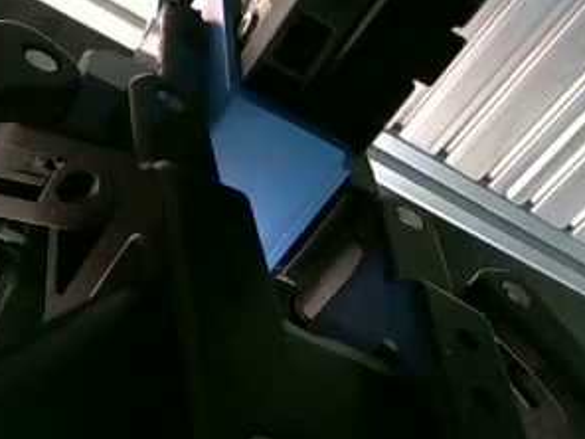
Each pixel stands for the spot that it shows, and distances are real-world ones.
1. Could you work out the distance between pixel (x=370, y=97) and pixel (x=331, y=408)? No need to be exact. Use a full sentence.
A straight line from pixel (x=370, y=97) to pixel (x=331, y=408) would be 6 cm long.
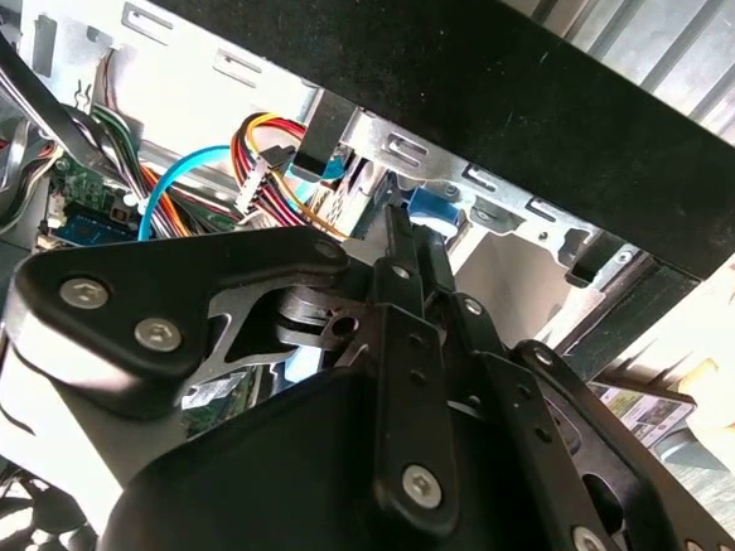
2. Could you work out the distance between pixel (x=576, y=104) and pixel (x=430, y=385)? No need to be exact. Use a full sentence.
A straight line from pixel (x=576, y=104) to pixel (x=430, y=385) would be 8 cm long.
